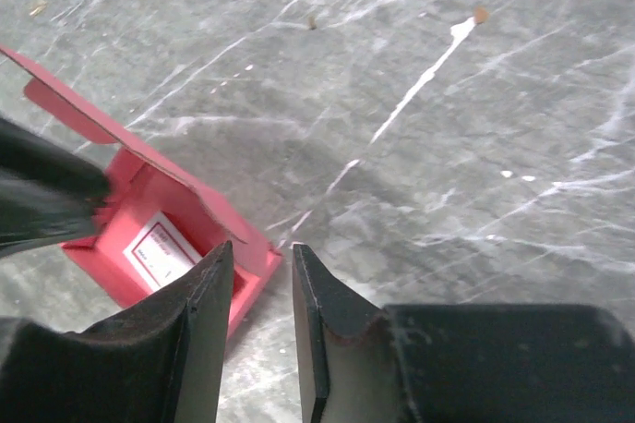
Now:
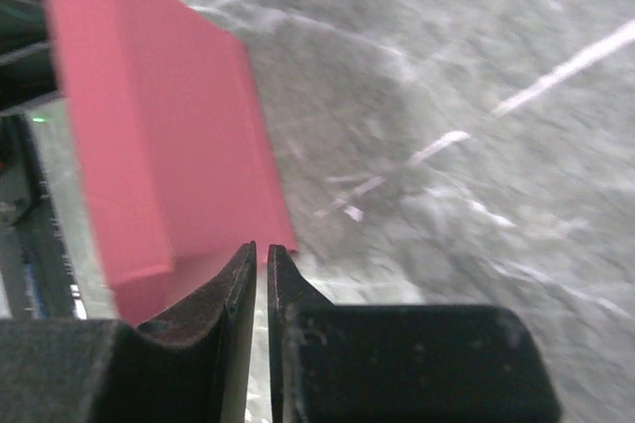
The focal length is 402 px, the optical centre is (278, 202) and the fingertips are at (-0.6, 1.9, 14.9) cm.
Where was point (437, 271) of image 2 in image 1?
[377, 265]
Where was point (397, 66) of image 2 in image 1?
[294, 131]
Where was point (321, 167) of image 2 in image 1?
[258, 221]
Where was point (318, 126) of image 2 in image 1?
[246, 189]
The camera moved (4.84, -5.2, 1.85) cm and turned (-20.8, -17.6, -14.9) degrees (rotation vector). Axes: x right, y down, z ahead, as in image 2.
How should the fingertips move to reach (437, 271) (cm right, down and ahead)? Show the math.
Same point in image 1: (377, 265)
Lens distortion: small
Without the rotation = (377, 265) rotated by (20.8, 17.6, 14.9) degrees = (520, 161)
Disparity in y = 161 − 271 = -110 px
Pixels from centre = 161 − 202 = -41 px
Depth = (focal length × move down − pixels from centre × move ahead) / disparity = (402 × (-5.2) − (-41) × 1.85) / (-110) = (-2090.4 − (-75.85)) / (-110) = -2014.55 / (-110) = 18.3 cm
Right of the camera = (x − centre x) × depth / focal length = (437 − 278) × 18.3 / 402 = 7.2 cm
Down from the camera = (y − centre y) × depth / focal length = (271 − 202) × 18.3 / 402 = 3.1 cm
Offset = (right, down, depth) − fingertips = (7.2, 3.1, 18.3) − (-0.6, 1.9, 14.9) = (7.8, 1.2, 3.4) cm
Between the fingers? no
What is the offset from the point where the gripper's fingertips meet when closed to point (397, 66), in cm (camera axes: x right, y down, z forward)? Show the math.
Same point in image 1: (294, 131)
Lens distortion: small
Without the rotation = (294, 131) rotated by (20.8, 17.6, 14.9) degrees = (481, -23)
Disparity in y = -23 − 66 = -89 px
Pixels from centre = -23 − 202 = -225 px
Depth = (focal length × move down − pixels from centre × move ahead) / disparity = (402 × (-5.2) − (-225) × 1.85) / (-89) = (-2090.4 − (-416.25)) / (-89) = -1674.15 / (-89) = 18.8 cm
Right of the camera = (x − centre x) × depth / focal length = (397 − 278) × 18.8 / 402 = 5.6 cm
Down from the camera = (y − centre y) × depth / focal length = (66 − 202) × 18.8 / 402 = -6.4 cm
Offset = (right, down, depth) − fingertips = (5.6, -6.4, 18.8) − (-0.6, 1.9, 14.9) = (6.2, -8.3, 3.9) cm
Between the fingers? no
